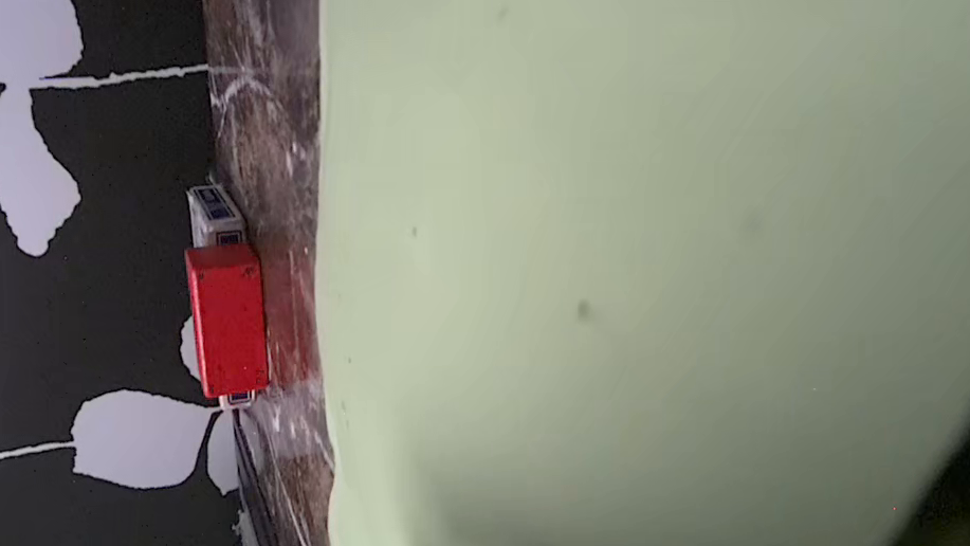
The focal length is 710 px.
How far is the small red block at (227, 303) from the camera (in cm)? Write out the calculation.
True span ≈ 6.2 cm
Opposite edges: (220, 246), (239, 394)
Span in the image = √((239 - 220)² + (394 - 246)²) = 149 px
Depth = focal length · true span / span in the image = 710 · 6.2 / 149 = 29.5 cm
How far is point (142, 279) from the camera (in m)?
0.45
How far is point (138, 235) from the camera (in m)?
0.45
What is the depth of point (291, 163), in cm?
22.5
